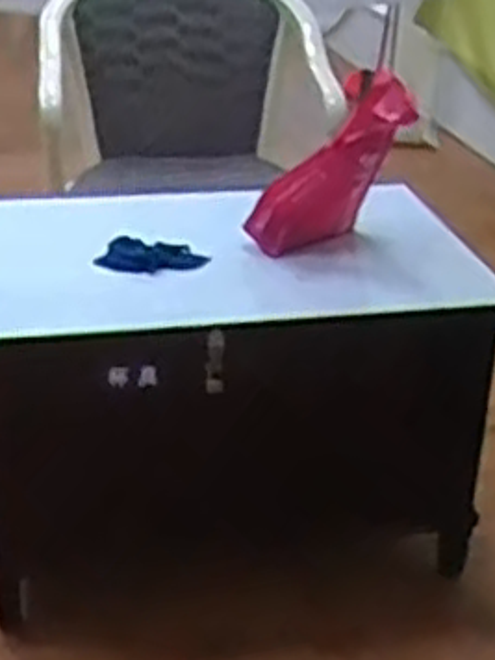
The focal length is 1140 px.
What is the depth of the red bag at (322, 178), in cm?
177.8
